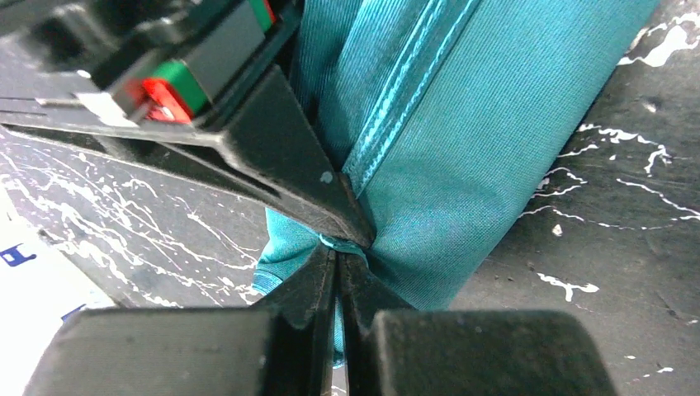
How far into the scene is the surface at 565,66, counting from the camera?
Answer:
Depth: 8.0 centimeters.
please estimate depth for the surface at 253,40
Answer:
Somewhere near 6.5 centimeters.
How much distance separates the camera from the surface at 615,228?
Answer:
The surface at 615,228 sits about 9.8 centimeters away.
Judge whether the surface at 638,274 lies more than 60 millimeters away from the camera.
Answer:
Yep
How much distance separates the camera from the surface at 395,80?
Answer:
9.4 centimeters or so.
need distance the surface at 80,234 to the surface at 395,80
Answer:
Best guess: 37.1 centimeters.
